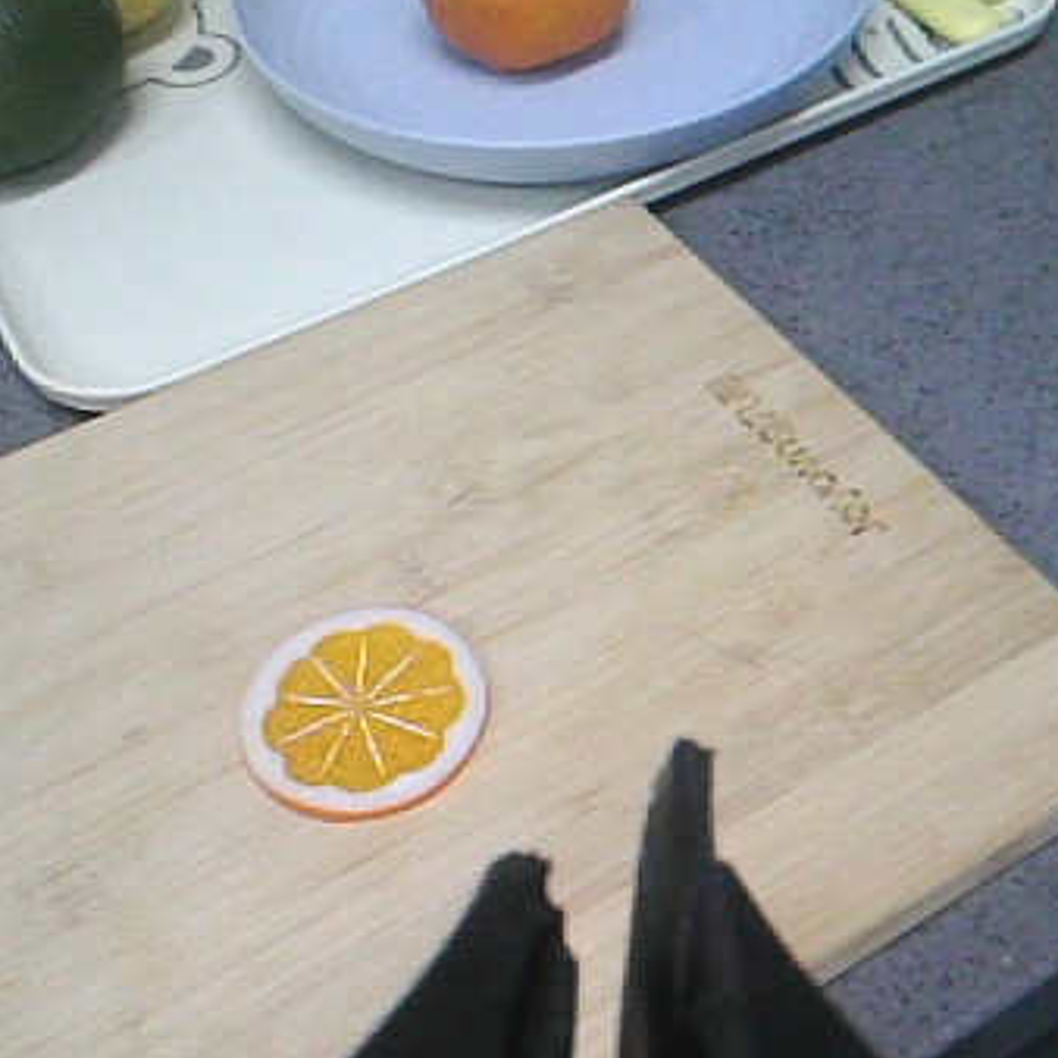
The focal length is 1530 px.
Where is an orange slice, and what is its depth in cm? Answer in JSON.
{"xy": [361, 715], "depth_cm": 35.5}
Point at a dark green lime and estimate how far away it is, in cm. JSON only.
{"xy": [1, 42], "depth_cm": 48.0}
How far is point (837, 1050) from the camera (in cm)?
9.0
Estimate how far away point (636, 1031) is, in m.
0.118
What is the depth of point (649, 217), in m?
0.475
